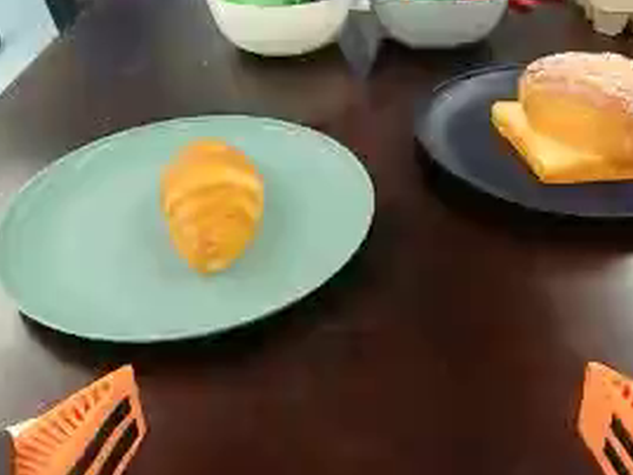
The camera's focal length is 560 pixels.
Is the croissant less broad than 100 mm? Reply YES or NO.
YES
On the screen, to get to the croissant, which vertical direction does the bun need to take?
down
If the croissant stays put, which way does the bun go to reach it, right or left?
left
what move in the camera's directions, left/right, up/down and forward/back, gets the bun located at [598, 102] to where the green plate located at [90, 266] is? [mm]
337 to the left; 118 down; 43 back
